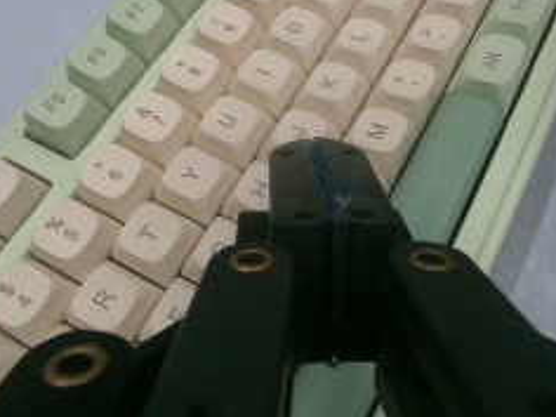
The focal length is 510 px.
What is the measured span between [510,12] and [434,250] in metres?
0.102

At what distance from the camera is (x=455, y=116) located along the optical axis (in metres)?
0.135

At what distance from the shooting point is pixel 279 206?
9.0cm

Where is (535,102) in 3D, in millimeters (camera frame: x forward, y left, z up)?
(142, -72, 30)

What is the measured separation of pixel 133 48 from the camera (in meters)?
0.156

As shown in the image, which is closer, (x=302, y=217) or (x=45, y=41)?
(x=302, y=217)

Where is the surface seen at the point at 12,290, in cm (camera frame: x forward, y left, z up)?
(12.2, 6.3, -2.0)

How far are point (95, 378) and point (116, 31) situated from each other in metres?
0.123

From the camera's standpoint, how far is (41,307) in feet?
0.395

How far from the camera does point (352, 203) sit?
0.088 m

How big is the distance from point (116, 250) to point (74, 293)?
1.4cm

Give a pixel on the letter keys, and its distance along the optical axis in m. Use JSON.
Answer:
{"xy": [236, 128], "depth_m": 0.140}

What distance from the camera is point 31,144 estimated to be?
0.149 metres

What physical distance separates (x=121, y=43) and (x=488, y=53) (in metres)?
0.106

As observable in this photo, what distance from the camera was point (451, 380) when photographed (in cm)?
5.9

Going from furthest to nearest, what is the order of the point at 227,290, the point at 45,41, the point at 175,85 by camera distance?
the point at 45,41 > the point at 175,85 > the point at 227,290

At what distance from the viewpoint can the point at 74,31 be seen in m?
0.216

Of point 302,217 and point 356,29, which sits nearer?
point 302,217
